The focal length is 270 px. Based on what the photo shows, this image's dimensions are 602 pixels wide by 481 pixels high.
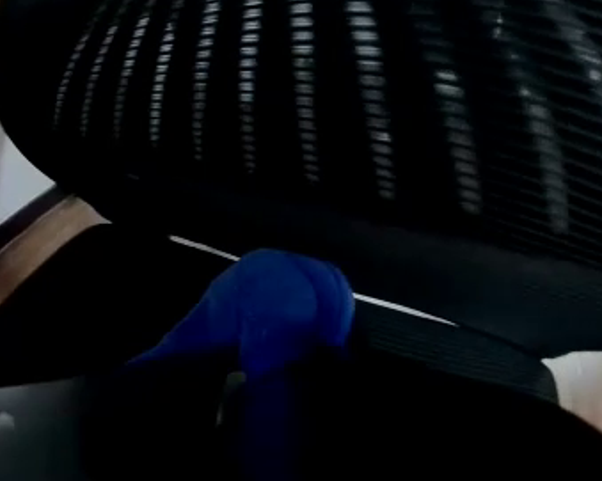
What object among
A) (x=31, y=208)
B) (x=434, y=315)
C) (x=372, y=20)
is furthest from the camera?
(x=31, y=208)

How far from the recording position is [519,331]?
5.77 inches

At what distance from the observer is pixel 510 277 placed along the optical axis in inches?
4.17

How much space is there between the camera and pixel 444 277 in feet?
0.43

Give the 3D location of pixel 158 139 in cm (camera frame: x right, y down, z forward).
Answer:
(-8.0, -5.7, 13.3)

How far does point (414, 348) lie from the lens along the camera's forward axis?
0.18 m

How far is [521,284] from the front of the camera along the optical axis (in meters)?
0.11

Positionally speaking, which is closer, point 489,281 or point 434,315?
point 489,281

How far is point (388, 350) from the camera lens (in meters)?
0.18

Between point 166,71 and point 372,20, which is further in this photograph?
point 166,71

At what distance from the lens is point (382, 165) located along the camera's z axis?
0.320 feet

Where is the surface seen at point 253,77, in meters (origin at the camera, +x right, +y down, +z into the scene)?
(-0.019, -0.067, 0.097)

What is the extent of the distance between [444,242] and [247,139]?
98 millimetres

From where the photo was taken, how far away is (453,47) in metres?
0.06

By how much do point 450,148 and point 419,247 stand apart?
0.166 ft

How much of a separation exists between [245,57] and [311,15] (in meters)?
0.03

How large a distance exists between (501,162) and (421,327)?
0.15 meters
